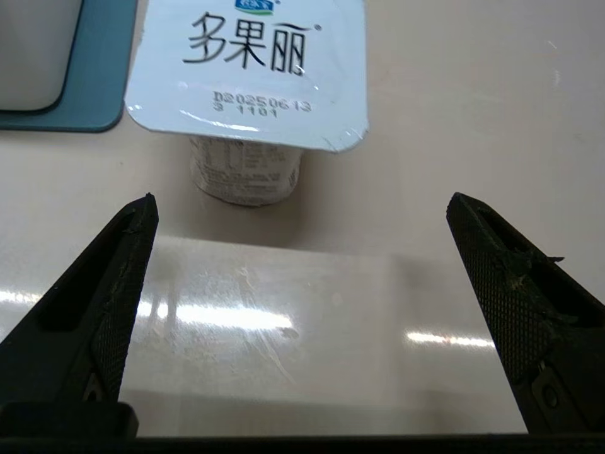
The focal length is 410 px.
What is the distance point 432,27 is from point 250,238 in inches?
5.98

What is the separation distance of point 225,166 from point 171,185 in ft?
0.123

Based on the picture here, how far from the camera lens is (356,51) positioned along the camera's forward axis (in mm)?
128

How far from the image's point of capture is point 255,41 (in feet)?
0.400

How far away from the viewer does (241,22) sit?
0.123m

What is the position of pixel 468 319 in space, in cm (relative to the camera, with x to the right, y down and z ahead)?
(6.3, 3.5, 16.2)

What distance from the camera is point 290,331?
0.149 metres

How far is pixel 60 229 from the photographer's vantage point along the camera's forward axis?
14.9 cm

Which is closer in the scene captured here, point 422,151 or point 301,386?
point 301,386

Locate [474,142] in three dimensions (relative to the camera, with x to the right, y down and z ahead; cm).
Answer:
(7.9, -3.9, 19.5)

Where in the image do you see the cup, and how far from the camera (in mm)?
[247,81], 117 mm

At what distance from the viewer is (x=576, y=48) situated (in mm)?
230

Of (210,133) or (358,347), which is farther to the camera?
(358,347)

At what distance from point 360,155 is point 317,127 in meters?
0.070

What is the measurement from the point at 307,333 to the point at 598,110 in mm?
186

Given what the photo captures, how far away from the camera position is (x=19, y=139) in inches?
6.25

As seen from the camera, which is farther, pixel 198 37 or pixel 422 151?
pixel 422 151

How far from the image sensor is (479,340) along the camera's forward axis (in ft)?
0.525
